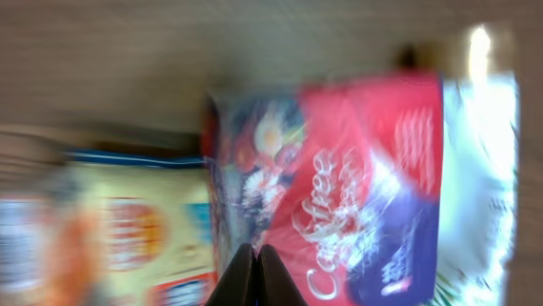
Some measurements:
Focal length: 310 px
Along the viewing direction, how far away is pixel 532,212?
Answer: Close to 245 mm.
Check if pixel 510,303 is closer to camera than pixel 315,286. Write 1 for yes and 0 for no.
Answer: 0
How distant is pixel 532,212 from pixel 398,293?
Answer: About 155 mm.
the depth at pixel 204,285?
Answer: I'd say 182 mm.
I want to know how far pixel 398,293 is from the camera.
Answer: Roughly 168 mm from the viewpoint.
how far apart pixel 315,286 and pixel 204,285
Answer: Somewhere around 69 mm.
